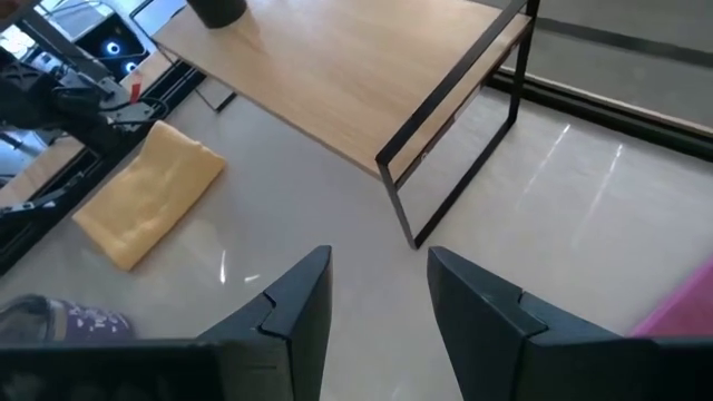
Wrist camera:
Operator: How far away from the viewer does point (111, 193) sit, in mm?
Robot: 518 mm
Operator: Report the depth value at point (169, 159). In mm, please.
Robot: 521 mm
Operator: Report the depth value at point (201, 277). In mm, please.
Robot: 451 mm
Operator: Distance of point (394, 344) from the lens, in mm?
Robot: 359 mm
